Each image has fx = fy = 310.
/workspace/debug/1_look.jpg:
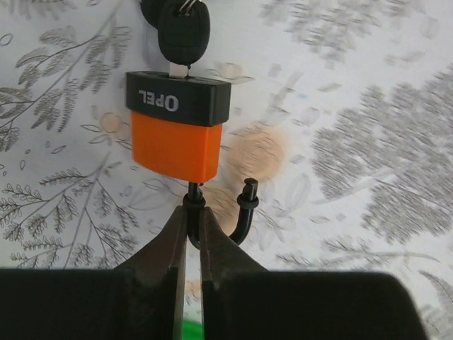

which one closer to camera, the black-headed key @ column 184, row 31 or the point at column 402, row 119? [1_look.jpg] Out of the black-headed key @ column 184, row 31 and the point at column 402, row 119, closest to the camera is the black-headed key @ column 184, row 31.
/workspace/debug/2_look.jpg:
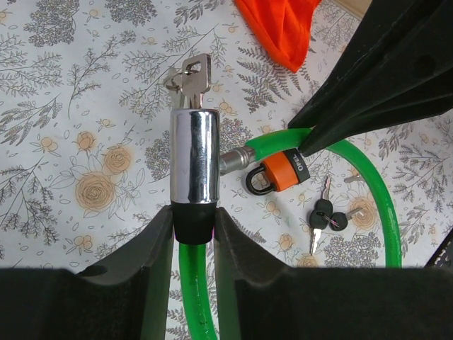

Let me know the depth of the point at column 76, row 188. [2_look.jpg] The point at column 76, row 188 sits 30.0 centimetres from the camera.
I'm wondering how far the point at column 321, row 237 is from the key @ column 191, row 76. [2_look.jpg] distance from the key @ column 191, row 76 to the point at column 321, row 237 is roughly 30.4 centimetres
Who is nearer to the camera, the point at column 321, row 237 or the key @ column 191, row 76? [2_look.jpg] Of the key @ column 191, row 76 and the point at column 321, row 237, the one nearer the lens is the key @ column 191, row 76.
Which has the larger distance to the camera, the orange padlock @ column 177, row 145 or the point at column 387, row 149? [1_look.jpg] From the camera's viewpoint, the farther of the orange padlock @ column 177, row 145 and the point at column 387, row 149 is the point at column 387, row 149.
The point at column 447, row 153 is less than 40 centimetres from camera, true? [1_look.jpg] yes
